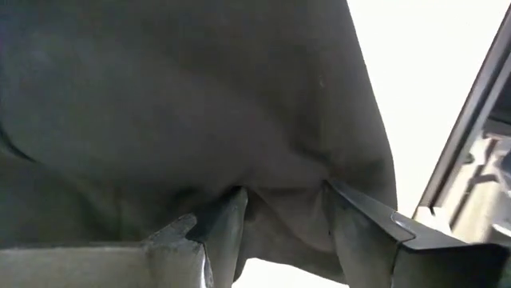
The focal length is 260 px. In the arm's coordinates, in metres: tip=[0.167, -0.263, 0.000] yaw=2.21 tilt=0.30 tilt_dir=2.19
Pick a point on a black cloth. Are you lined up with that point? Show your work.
Black cloth: at (279, 203)
Spot straight below the gripper: (281, 191)
Gap right in the image ≈ -0.002 m
Gap up in the image ≈ -0.004 m
Image right, in the arm's axes = (cos(yaw), sin(yaw)) = (cos(2.21), sin(2.21)) = (-0.597, 0.803)
Image up, in the arm's axes = (-sin(yaw), cos(yaw)) = (-0.803, -0.597)
Move = gap right × image right + gap up × image up = -0.002 × (-0.597, 0.803) + (-0.004) × (-0.803, -0.597) = (0.004, 0.001) m
Target = tip + move = (0.167, -0.263) + (0.004, 0.001) = (0.171, -0.262) m
Length of the move = √(0.004² + 0.001²) = 0.004 m
Lined up (within 0.02 m)? 0.004 < 0.02, so yes
